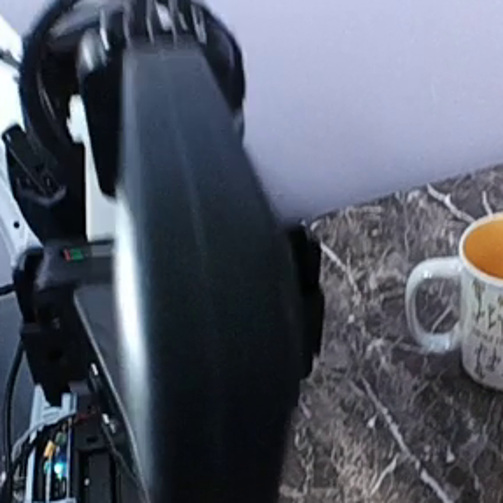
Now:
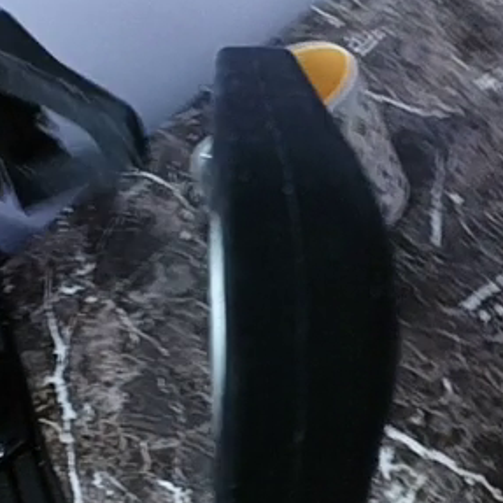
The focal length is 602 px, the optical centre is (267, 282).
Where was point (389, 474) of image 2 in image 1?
out of view
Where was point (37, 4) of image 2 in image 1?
[287, 53]
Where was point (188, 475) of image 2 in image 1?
out of view
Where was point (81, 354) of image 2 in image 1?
hidden
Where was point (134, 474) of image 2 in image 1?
out of view
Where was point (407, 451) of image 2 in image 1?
out of view
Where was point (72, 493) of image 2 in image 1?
hidden
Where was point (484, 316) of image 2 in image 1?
out of view
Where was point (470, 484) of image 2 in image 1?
out of view
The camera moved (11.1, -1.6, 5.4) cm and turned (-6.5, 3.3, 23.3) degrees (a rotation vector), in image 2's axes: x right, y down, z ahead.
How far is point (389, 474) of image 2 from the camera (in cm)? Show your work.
Same point in image 1: out of view, so can't triangulate
Depth ≈ 31.8 cm
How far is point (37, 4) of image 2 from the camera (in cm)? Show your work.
Same point in image 1: (287, 53)
Lens distortion: too large to triangulate
Depth ≈ 55.4 cm
